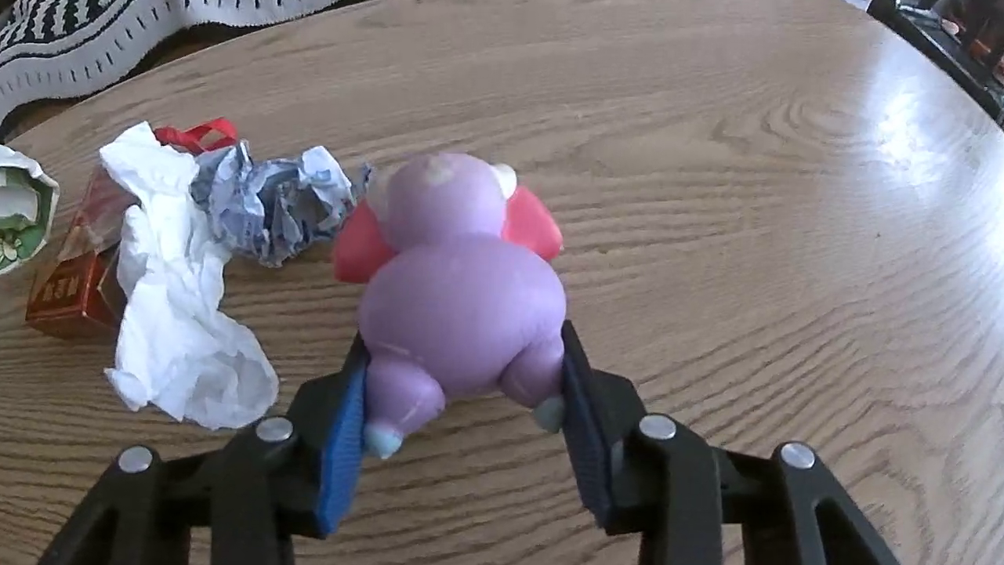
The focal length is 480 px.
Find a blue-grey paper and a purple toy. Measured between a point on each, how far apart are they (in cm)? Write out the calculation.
Blue-grey paper: pixel (266, 211), depth ≈ 15.1 cm
Purple toy: pixel (465, 313), depth ≈ 9.6 cm
Offset in the image plane ≈ 7.0 cm
Depth offset = 15.1 − 9.6 = 5.5 cm
Total distance = √(offset in the image plane² + depth offset²) = √(7.0² + 5.5²) = 8.9 cm
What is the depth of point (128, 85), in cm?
30.7
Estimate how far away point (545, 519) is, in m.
0.107
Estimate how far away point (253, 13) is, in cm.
67.2
